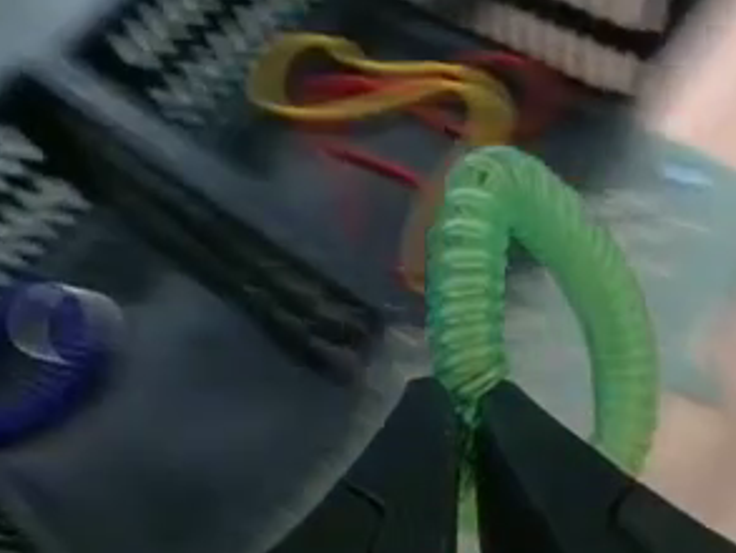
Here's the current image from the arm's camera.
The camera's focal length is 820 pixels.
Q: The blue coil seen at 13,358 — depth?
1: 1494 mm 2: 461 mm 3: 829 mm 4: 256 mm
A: 4
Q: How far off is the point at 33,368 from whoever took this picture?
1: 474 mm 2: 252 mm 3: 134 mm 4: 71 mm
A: 2
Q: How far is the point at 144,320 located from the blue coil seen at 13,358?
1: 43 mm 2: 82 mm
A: 1
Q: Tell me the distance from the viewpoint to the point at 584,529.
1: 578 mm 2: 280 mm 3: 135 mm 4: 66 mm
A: 4
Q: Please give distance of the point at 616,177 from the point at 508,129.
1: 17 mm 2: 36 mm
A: 2
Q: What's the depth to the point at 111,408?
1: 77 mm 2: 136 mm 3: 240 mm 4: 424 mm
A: 3
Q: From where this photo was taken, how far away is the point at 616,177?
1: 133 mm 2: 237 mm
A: 2
